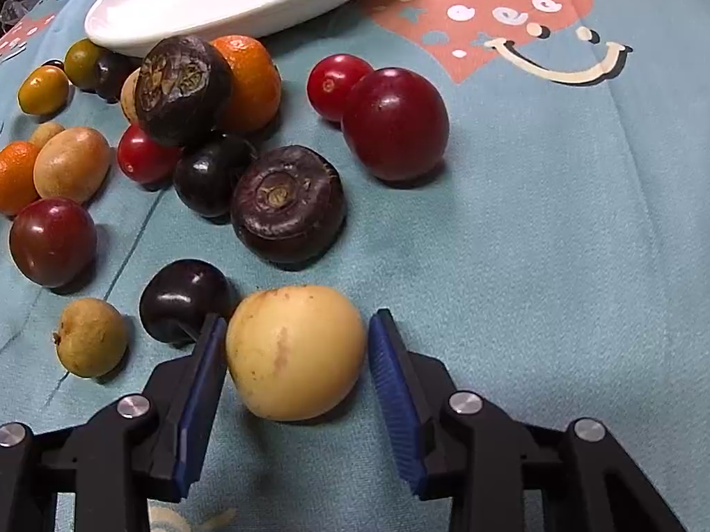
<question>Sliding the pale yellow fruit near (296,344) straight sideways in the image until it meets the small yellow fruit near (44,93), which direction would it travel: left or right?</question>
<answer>left</answer>
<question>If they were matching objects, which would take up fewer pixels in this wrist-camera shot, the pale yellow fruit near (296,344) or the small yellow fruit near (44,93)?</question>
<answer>the small yellow fruit</answer>
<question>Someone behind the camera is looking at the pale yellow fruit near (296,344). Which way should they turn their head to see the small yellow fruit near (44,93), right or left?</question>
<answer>left</answer>
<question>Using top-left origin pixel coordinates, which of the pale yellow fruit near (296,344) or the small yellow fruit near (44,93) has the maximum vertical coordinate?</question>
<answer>the pale yellow fruit</answer>
